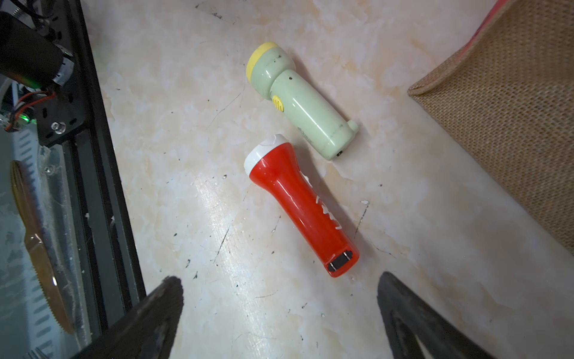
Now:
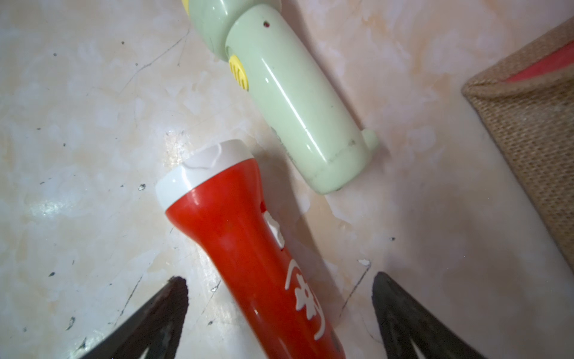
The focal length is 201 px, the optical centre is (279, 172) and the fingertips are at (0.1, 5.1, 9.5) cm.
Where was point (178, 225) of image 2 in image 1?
[255, 180]
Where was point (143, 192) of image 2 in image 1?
[226, 179]
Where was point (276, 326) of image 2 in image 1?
[313, 223]
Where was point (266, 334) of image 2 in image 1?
[308, 228]
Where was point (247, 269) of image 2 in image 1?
[294, 195]
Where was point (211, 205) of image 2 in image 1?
[272, 166]
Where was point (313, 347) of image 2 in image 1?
[335, 235]
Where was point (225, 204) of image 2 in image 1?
[279, 165]
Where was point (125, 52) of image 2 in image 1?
[210, 105]
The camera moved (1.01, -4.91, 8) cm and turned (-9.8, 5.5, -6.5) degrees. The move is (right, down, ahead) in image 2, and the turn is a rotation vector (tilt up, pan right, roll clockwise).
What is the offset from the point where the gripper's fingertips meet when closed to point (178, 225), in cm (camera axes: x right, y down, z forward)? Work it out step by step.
Match in image 1: (255, 180)
Lens distortion: small
Corrected for the turn = (255, 180) rotated by (9.8, -5.5, 6.5) degrees = (236, 141)
Parallax in y = 141 - 225 = -84 px
Pixels from centre = 141 - 172 = -31 px
Depth = (focal length * move down - pixels from centre * move ahead) / parallax = (201 * (-4.91) - (-31) * 8) / (-84) = (-986.91 - (-248)) / (-84) = -738.91 / (-84) = 8.8 cm
Right of the camera = (x - centre x) * depth / focal length = (178 - 279) * 8.8 / 201 = -4.4 cm
Down from the camera = (y - centre y) * depth / focal length = (225 - 172) * 8.8 / 201 = 2.3 cm
Offset = (right, down, depth) - fingertips = (-4.4, 2.3, 8.8) - (0.1, 5.1, 9.5) = (-4.5, -2.8, -0.7) cm
Would closing now pinch that exact spot? no
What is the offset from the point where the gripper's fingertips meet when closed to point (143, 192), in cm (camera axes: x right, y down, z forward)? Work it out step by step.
Match in image 1: (226, 179)
Lens distortion: small
Corrected for the turn = (226, 179) rotated by (9.8, -5.5, 6.5) degrees = (206, 137)
Parallax in x = 206 - 143 = 63 px
Pixels from centre = 206 - 279 = -73 px
Depth = (focal length * move right - pixels from centre * move ahead) / parallax = (201 * 1.01 - (-73) * 8) / 63 = (203.01 - (-584)) / 63 = 787.01 / 63 = 12.5 cm
Right of the camera: about -8.4 cm
Down from the camera: about 1.1 cm
Offset = (right, down, depth) - fingertips = (-8.4, 1.1, 12.5) - (0.1, 5.1, 9.5) = (-8.5, -4.0, 3.0) cm
Would closing now pinch that exact spot? no
